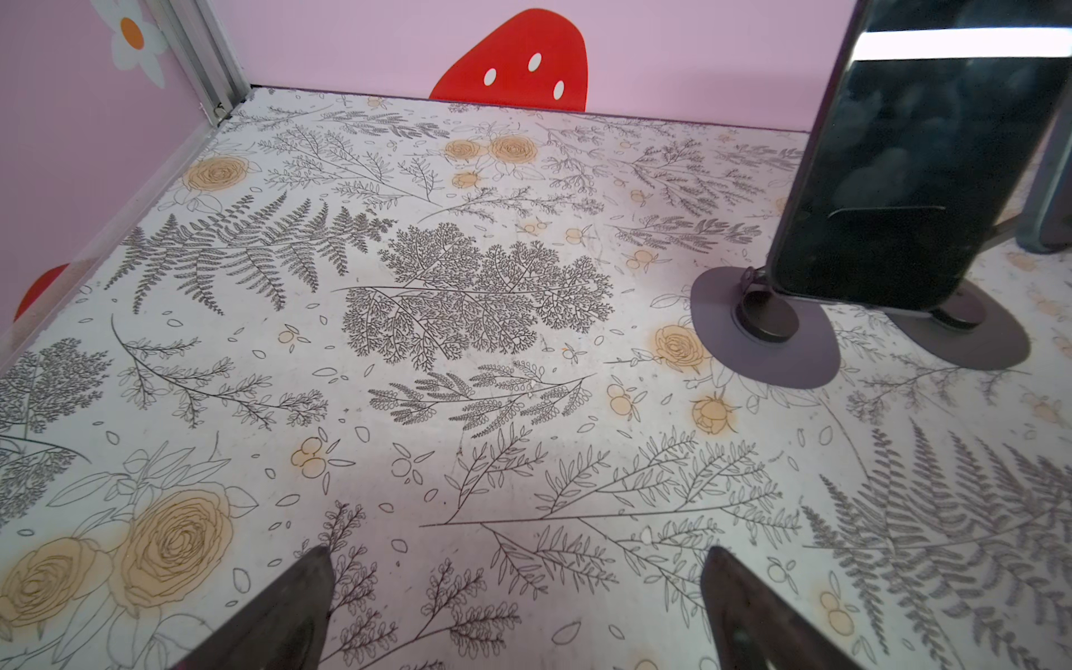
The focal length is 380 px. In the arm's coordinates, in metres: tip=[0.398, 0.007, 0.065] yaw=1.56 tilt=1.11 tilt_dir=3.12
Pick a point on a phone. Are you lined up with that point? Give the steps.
Phone: at (923, 162)
Going straight down, the gripper lands at: (513, 596)
Gap right in the picture ~ 0.149 m
Gap up in the picture ~ 0.118 m
Picture right, in the arm's axes = (cos(yaw), sin(yaw)) = (cos(1.56), sin(1.56)) = (0.011, 1.000)
Picture up, in the arm's axes = (-sin(yaw), cos(yaw)) = (-1.000, 0.011)
Move = gap right * picture right + gap up * picture up = 0.149 * (0.011, 1.000) + 0.118 * (-1.000, 0.011) = (-0.116, 0.150) m
New position = tip + move = (0.398, 0.007) + (-0.116, 0.150) = (0.282, 0.157) m
Length of the move = sqrt((-0.116)**2 + 0.150**2) = 0.190 m
Lined up (within 0.02 m)? 0.190 >= 0.02, so no
